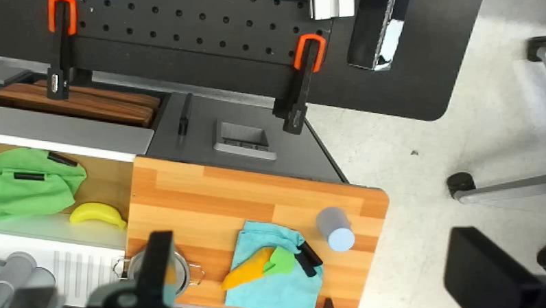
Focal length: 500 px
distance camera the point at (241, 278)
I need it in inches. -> The camera sees the point at (241, 278) at a depth of 30.1 inches.
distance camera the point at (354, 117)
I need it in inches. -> The camera sees the point at (354, 117) at a depth of 50.7 inches.
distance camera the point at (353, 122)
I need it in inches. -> The camera sees the point at (353, 122) at a depth of 50.9 inches.
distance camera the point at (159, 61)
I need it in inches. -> The camera sees the point at (159, 61) at a depth of 21.6 inches.
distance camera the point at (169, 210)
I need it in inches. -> The camera sees the point at (169, 210) at a depth of 30.2 inches.
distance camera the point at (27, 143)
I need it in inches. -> The camera sees the point at (27, 143) at a depth of 29.1 inches.
